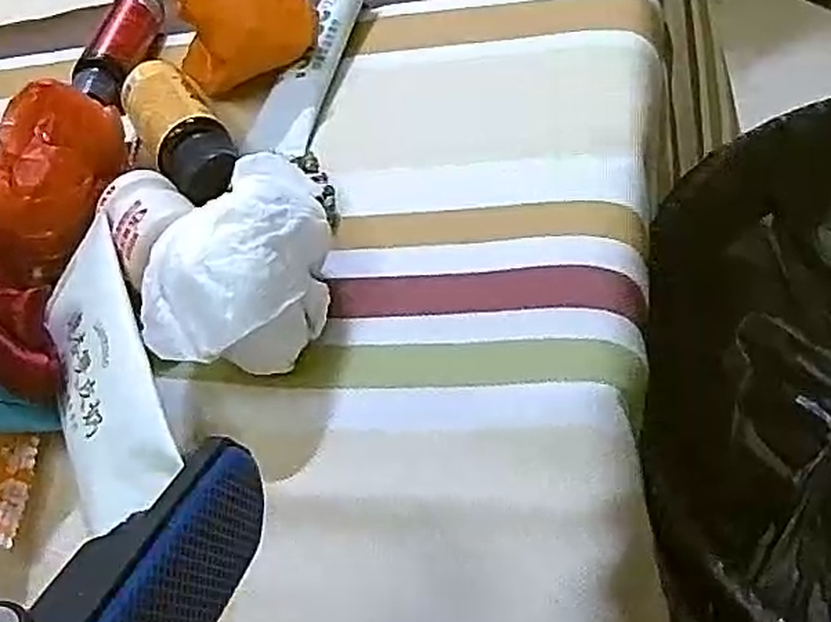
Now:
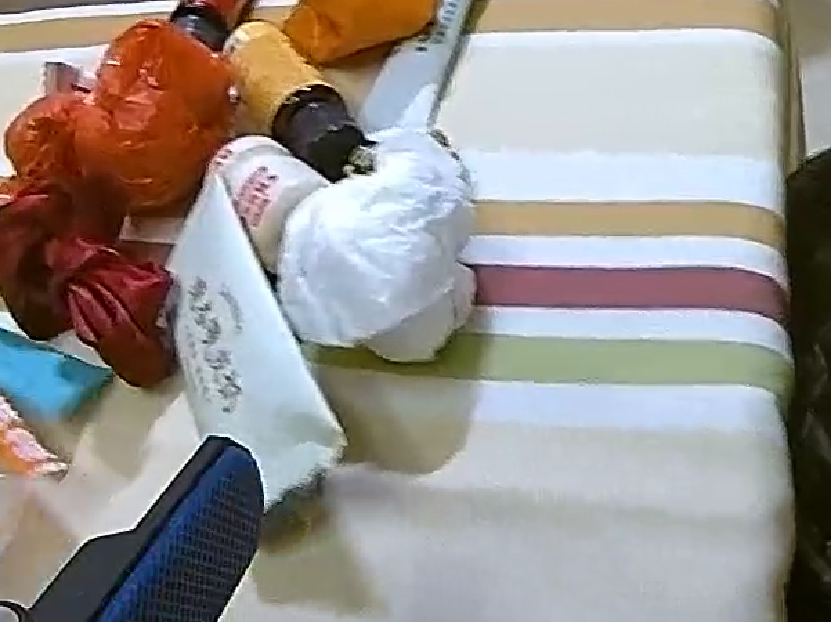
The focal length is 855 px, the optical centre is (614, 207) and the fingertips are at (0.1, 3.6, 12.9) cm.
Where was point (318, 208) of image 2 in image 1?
[176, 234]
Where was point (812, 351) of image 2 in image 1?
[733, 346]
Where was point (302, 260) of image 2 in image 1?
[162, 284]
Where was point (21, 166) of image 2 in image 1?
out of view
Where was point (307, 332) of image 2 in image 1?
[167, 351]
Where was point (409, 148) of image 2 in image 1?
[261, 171]
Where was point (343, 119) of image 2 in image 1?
[222, 148]
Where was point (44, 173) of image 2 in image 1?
out of view
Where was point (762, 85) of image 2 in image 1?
[629, 82]
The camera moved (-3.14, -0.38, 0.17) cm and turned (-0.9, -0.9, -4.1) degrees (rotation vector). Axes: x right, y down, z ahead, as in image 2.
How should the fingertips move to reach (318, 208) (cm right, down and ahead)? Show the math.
In image 1: (176, 234)
Lens distortion: too large to triangulate
Depth by eye: about 16.4 cm
Right of the camera: about -5.9 cm
Down from the camera: about 0.0 cm
From the fingertips = (right, down, depth) - fingertips = (-5.9, 0.0, 16.4) - (0.1, 3.6, 12.9) = (-6.0, -3.6, 3.5) cm
Would closing now pinch that exact spot? no
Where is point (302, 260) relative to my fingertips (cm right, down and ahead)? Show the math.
In image 1: (162, 284)
Lens distortion: too large to triangulate
Depth by eye: about 16.0 cm
Right of the camera: about -6.1 cm
Down from the camera: about 1.0 cm
From the fingertips = (right, down, depth) - fingertips = (-6.1, 1.0, 16.0) - (0.1, 3.6, 12.9) = (-6.2, -2.6, 3.1) cm
Would closing now pinch that exact spot? no
